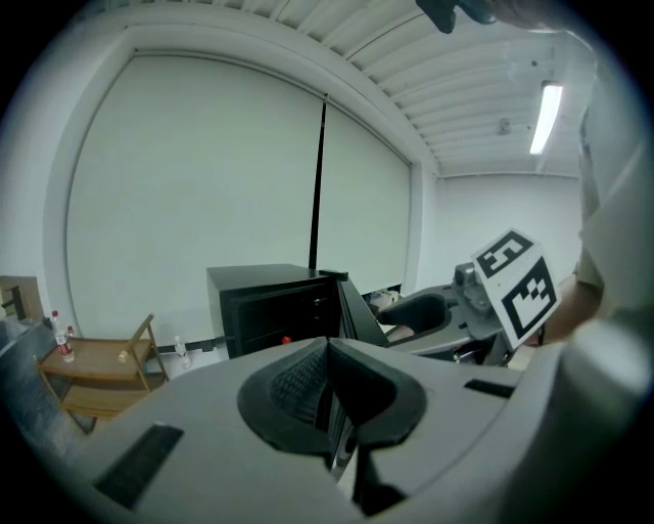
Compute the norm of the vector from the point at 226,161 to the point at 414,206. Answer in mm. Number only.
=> 2536
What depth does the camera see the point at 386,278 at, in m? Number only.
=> 2.041
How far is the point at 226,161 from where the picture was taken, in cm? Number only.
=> 76.4
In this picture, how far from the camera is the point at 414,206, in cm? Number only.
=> 222.9
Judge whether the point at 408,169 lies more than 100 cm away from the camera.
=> Yes.
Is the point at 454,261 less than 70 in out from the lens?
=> No.
